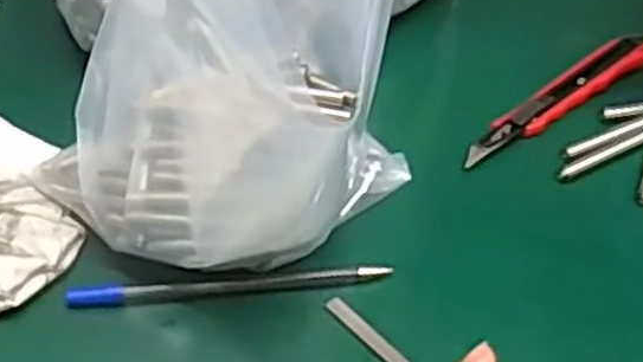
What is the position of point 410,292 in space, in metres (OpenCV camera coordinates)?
(0.040, 0.050, 0.427)

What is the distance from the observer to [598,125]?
50.6 centimetres

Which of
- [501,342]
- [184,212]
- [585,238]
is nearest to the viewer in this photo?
[184,212]

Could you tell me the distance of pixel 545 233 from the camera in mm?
461

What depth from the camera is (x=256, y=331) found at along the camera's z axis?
0.41 metres

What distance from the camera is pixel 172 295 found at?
0.42 m

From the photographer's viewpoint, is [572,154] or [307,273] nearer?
[307,273]

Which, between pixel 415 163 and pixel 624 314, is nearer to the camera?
pixel 624 314

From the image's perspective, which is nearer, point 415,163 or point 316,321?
point 316,321

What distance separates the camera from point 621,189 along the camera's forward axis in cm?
47.9

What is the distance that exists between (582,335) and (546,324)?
0.02m

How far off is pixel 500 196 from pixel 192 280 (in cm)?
16.0

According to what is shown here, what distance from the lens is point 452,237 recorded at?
45.4 cm

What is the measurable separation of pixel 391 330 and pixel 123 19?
175 millimetres

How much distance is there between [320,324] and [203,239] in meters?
0.07

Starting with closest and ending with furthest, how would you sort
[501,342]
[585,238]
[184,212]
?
1. [184,212]
2. [501,342]
3. [585,238]

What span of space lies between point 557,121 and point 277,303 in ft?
0.62

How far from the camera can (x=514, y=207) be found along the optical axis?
47.1 centimetres

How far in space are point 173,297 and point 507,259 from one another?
157 mm

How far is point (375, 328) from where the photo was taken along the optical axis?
0.41 meters

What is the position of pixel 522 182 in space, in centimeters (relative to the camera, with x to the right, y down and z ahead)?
(10.2, 0.1, 48.3)

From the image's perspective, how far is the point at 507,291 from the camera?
435mm

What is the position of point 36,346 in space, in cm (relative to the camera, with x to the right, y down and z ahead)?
(-12.1, 7.0, 39.7)
